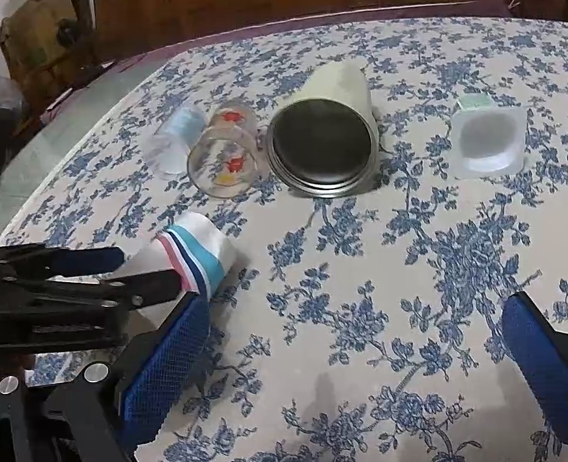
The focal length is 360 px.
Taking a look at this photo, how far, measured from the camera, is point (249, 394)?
210 mm

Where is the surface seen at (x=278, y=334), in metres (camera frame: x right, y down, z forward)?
(-0.006, 0.068, 0.234)

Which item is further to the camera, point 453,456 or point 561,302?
point 561,302

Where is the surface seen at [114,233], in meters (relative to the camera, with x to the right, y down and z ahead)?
(-0.188, 0.007, 0.369)

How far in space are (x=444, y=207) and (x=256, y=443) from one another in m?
0.217

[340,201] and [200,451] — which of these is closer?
[200,451]

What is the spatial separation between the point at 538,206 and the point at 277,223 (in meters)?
0.216

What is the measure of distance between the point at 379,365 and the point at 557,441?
115 millimetres

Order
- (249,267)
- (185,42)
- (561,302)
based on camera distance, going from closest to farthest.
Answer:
(561,302) < (249,267) < (185,42)

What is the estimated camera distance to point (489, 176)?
0.879 ft

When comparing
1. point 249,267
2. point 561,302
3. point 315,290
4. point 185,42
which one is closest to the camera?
point 561,302

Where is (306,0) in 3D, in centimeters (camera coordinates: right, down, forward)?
(5.4, -89.9, 121.6)

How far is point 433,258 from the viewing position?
0.236m

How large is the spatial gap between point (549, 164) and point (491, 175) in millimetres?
61

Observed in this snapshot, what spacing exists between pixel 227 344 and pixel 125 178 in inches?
11.98

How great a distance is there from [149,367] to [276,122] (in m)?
0.226

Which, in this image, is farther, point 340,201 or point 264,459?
point 340,201

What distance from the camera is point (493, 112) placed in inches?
9.21

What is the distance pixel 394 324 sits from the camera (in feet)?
0.699

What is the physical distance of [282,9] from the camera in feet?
4.182

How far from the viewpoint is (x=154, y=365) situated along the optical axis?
0.086 metres

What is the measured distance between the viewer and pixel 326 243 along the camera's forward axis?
0.276m

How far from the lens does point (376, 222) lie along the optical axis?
274 mm
